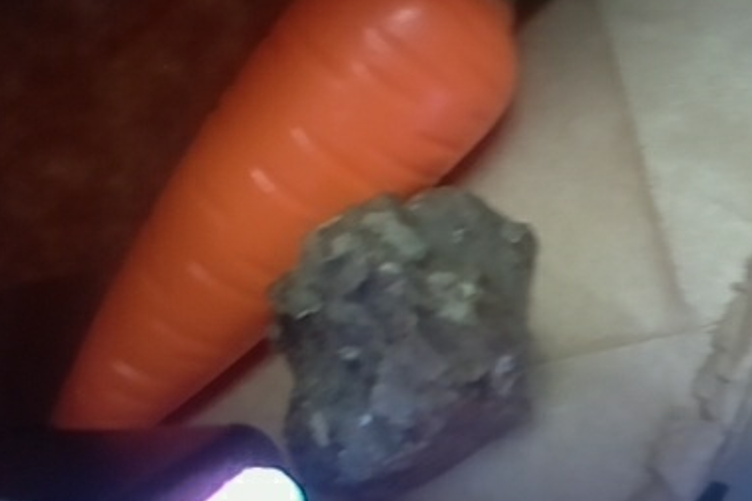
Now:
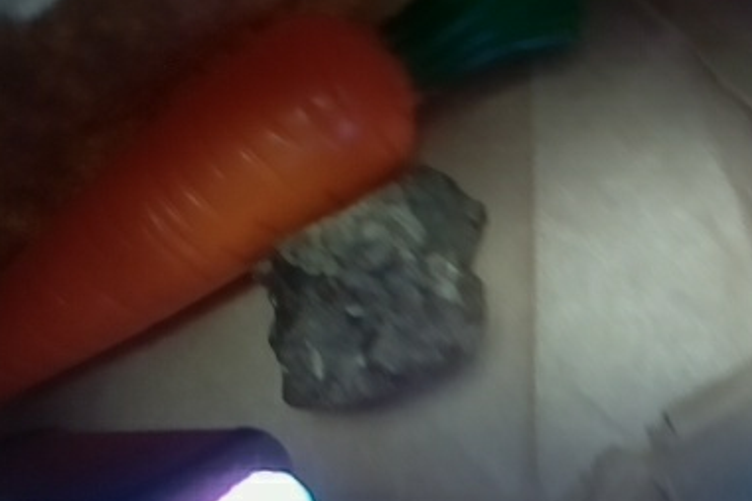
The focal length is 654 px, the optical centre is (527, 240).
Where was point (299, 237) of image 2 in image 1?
moved
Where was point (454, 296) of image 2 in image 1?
moved
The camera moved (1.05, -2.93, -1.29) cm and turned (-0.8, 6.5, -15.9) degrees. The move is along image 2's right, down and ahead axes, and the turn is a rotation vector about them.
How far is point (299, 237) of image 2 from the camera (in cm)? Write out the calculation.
Same point in image 1: it moved, so can't triangulate
Depth ≈ 10.3 cm
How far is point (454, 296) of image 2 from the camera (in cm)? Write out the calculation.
Same point in image 1: it moved, so can't triangulate
Depth ≈ 10.2 cm
